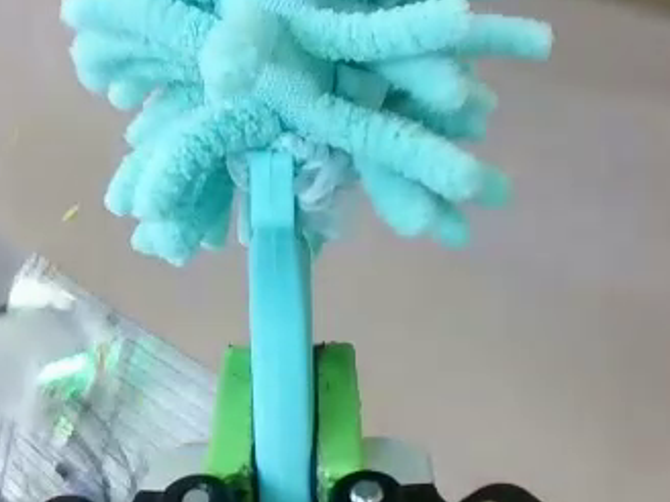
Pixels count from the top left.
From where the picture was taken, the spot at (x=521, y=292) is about 57.1 centimeters away.
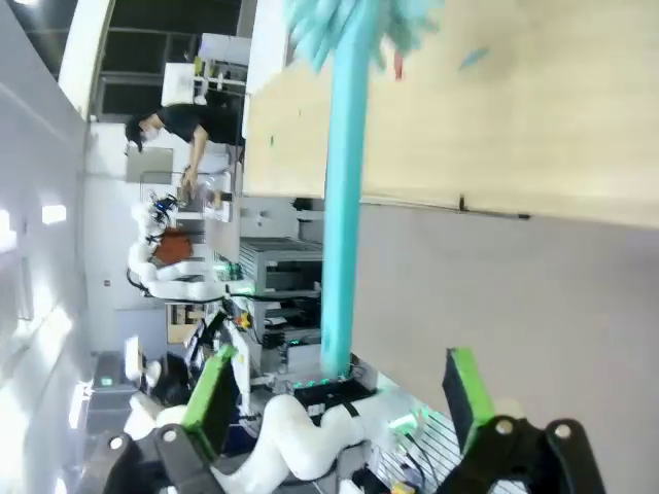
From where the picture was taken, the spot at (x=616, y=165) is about 14.4 centimeters away.
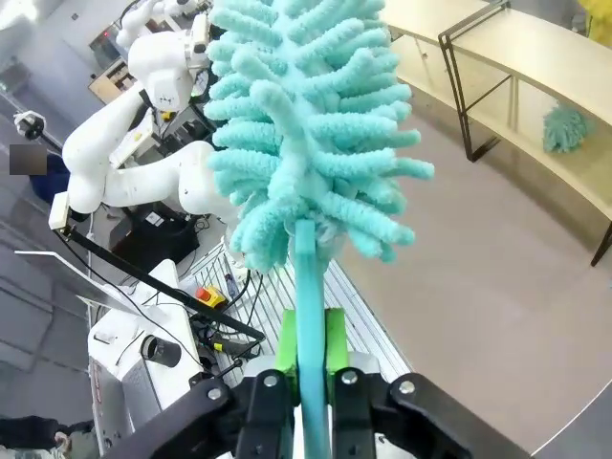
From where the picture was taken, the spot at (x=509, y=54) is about 44.9 centimeters away.
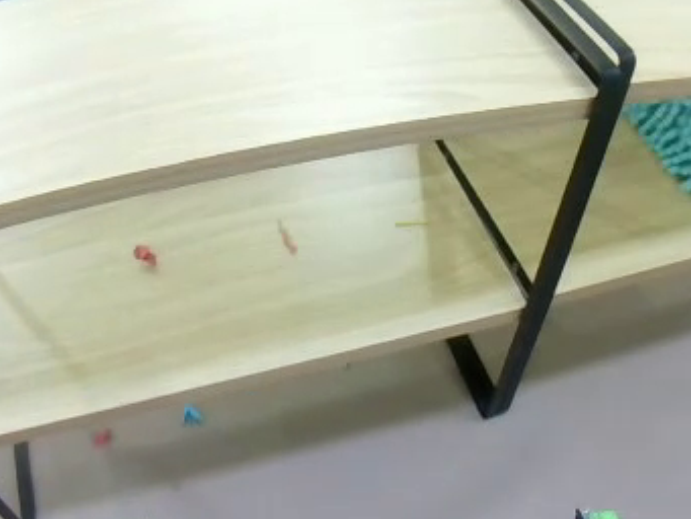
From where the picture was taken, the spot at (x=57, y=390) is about 44.2 centimeters away.
